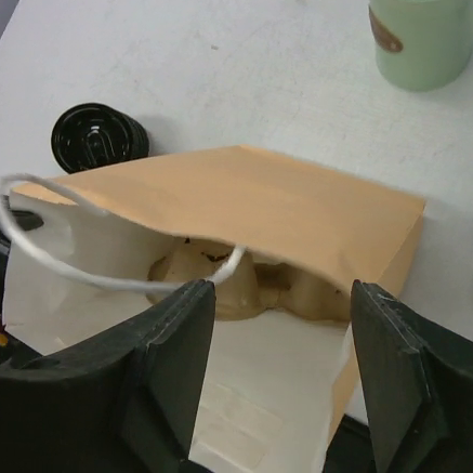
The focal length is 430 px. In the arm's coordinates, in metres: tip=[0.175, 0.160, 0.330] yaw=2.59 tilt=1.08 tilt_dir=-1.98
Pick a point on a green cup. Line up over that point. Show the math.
Green cup: pixel (422, 35)
Going straight down, the gripper lands at: (356, 285)
Error right in the image ≈ 0.075 m
Error up in the image ≈ 0.220 m
Image right, in the arm's axes = (cos(yaw), sin(yaw)) = (cos(2.59), sin(2.59)) = (-0.852, 0.524)
Image up, in the arm's axes = (-sin(yaw), cos(yaw)) = (-0.524, -0.852)
Move = error right * image right + error up * image up = 0.075 * (-0.852, 0.524) + 0.220 * (-0.524, -0.852) = (-0.179, -0.148) m
Target = tip + move = (0.175, 0.160) + (-0.179, -0.148) = (-0.004, 0.012) m
Length of the move = sqrt((-0.179)^2 + (-0.148)^2) = 0.232 m
Already lined up (within 0.02 m)? 0.232 >= 0.02, so no
